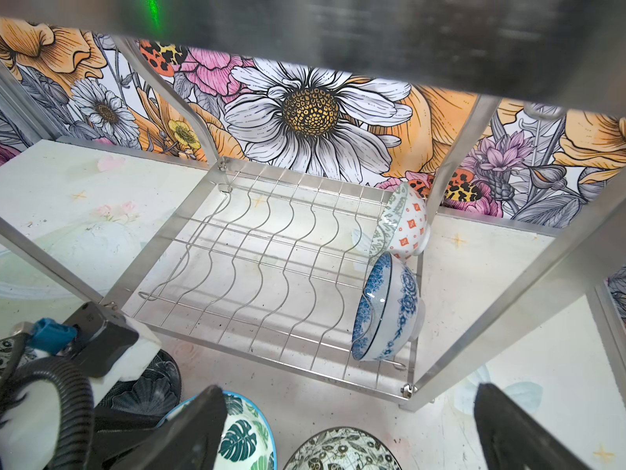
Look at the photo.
The forward offset of the blue floral bowl at [390, 317] from the gripper's fingertips along the tool axis is 0.129 m.
The fingertips would come level with the grey-green patterned bowl at [343, 447] after a forward move of 0.079 m.
To aim the arm at the green-patterned bowl at [246, 451], jog it 0.102 m to the left and 0.200 m down.
The sideways and vertical offset from the gripper's axis to the grey-green patterned bowl at [343, 447] is 0.004 m to the left and 0.177 m down.
The green-patterned bowl at [246, 451] is at a depth of 0.263 m.
To be in line with the blue floral bowl at [390, 317], the fingertips should slide 0.040 m to the right.
